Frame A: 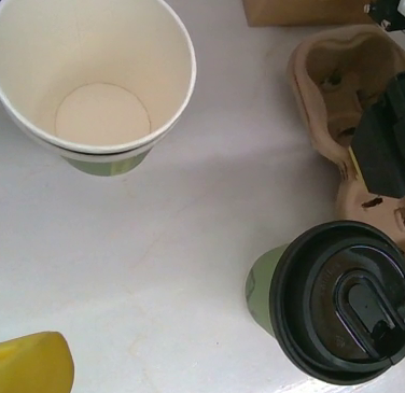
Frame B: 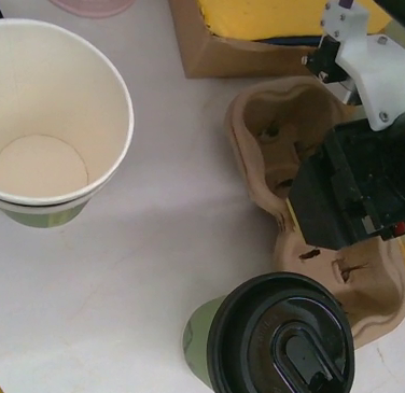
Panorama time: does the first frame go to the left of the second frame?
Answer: yes
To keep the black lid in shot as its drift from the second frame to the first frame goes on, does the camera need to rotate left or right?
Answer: right
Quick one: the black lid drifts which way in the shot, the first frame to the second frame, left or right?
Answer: left
